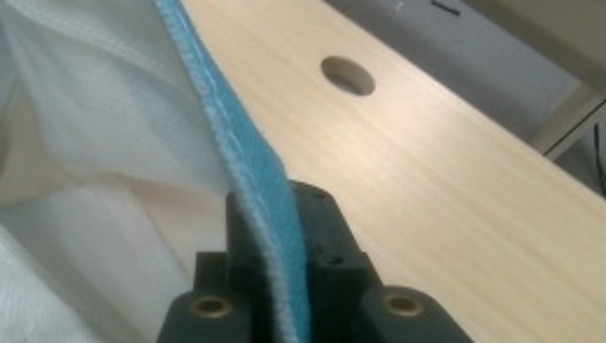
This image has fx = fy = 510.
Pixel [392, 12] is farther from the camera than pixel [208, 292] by 219.7 cm.
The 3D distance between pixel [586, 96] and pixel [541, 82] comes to 81.3 cm.
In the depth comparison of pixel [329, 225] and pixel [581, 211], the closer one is pixel [329, 225].
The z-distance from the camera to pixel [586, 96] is 162.6 cm.
